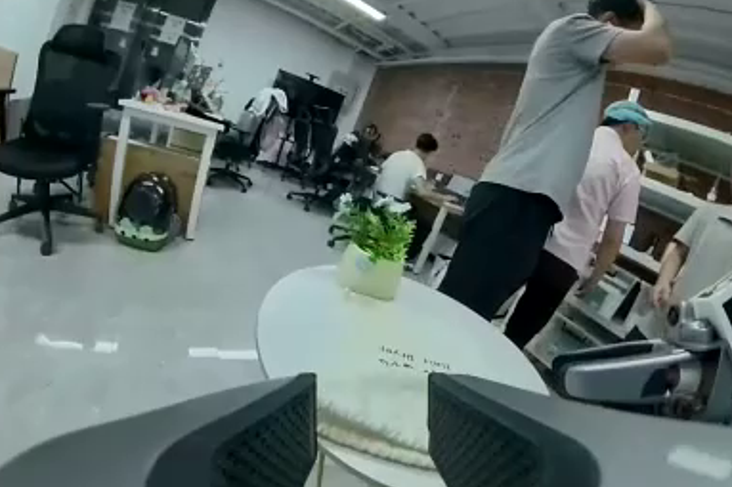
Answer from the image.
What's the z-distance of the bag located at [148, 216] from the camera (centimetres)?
136.3 centimetres
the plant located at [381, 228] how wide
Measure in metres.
0.136 metres
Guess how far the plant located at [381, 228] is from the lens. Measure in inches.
20.6 inches
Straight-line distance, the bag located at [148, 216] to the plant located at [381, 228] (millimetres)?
1541 millimetres
